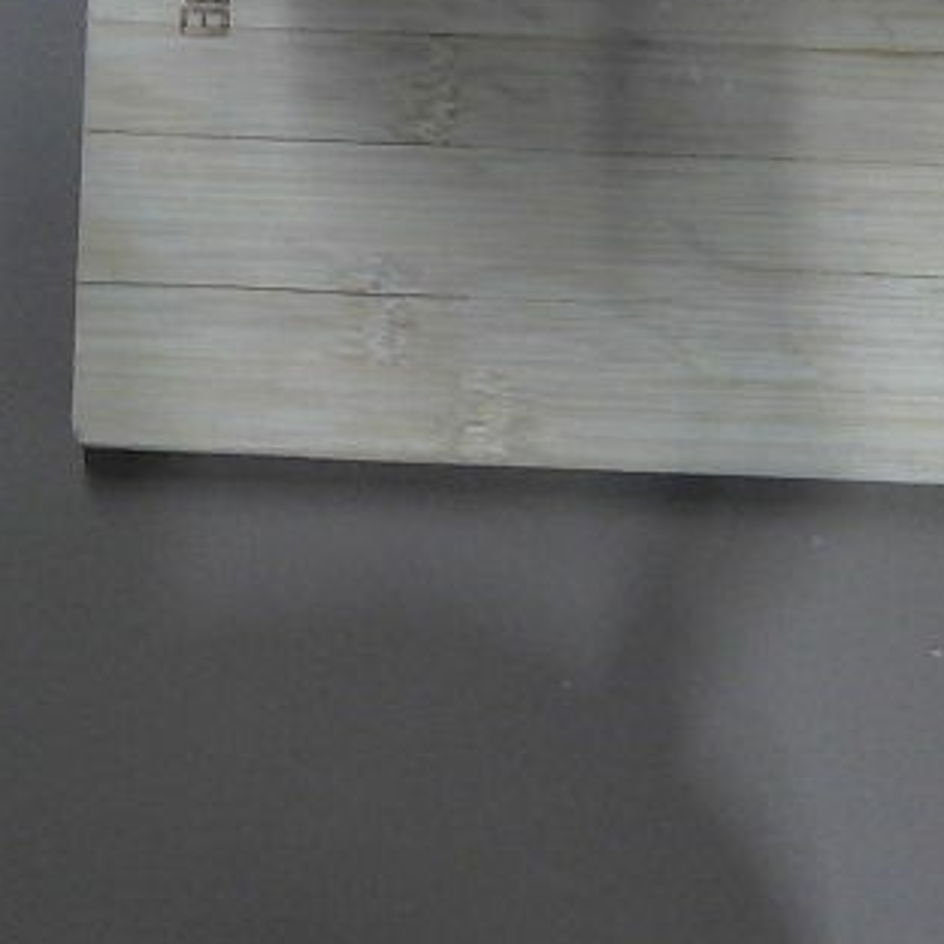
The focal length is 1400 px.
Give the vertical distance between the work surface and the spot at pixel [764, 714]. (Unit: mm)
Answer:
Roughly 0 mm
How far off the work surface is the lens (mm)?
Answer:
Roughly 297 mm
